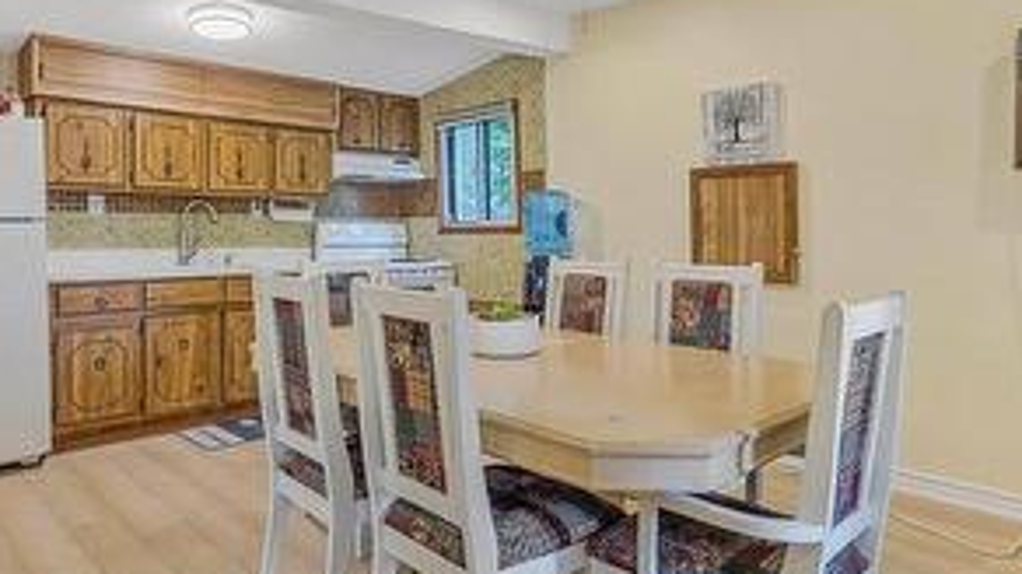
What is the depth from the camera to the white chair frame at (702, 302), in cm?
236.9
